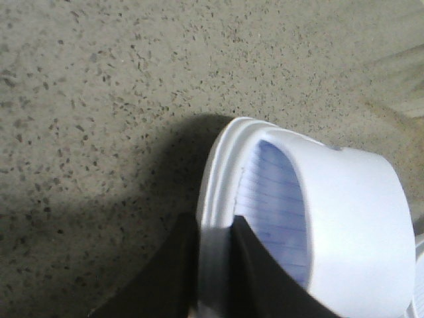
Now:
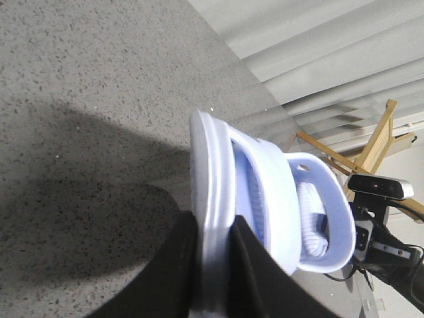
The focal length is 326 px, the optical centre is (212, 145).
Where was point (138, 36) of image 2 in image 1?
out of view
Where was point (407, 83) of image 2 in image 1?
out of view
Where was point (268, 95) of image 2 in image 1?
out of view
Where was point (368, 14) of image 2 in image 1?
out of view
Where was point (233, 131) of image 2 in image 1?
moved
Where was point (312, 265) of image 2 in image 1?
out of view
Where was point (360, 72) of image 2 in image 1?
out of view
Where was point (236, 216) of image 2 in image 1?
on the gripper
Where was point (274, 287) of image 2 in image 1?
on the gripper
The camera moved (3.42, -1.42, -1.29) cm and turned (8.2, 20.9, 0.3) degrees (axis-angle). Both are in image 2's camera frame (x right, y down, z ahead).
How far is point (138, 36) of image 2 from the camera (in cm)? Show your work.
In image 1: out of view, so can't triangulate
Estimated depth ≈ 32.0 cm
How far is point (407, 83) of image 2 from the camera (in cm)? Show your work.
In image 1: out of view, so can't triangulate
Estimated depth ≈ 86.3 cm
